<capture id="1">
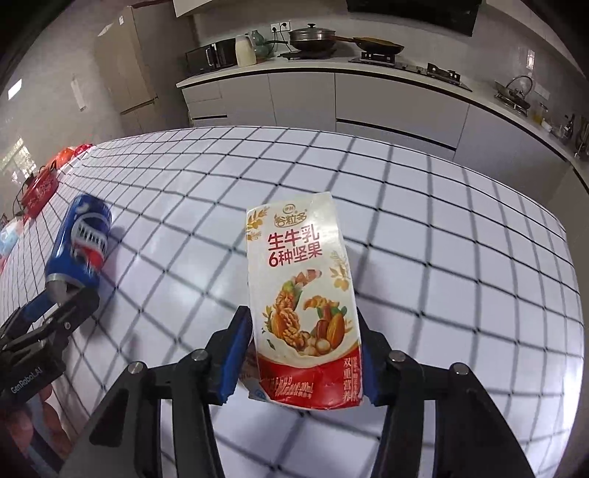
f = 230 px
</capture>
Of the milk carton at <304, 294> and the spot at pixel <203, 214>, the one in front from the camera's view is the milk carton at <304, 294>.
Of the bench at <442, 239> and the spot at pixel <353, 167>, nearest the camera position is the bench at <442, 239>.
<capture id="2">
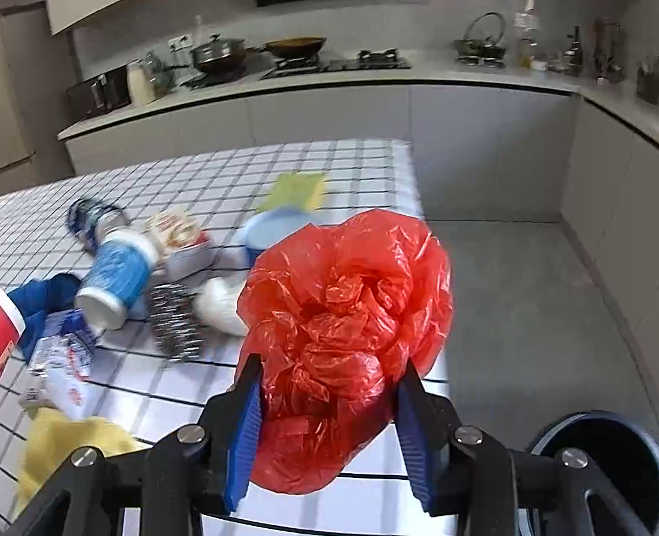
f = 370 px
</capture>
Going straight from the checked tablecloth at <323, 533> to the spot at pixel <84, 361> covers twenty-two centimetres.
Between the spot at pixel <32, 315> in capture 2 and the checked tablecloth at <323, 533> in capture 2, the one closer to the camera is the checked tablecloth at <323, 533> in capture 2.
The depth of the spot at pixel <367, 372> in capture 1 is seven centimetres.
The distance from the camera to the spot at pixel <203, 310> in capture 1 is fourteen centimetres.
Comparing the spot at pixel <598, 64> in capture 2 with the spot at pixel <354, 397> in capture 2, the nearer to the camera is the spot at pixel <354, 397> in capture 2.
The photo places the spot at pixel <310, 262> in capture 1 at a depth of ten centimetres.
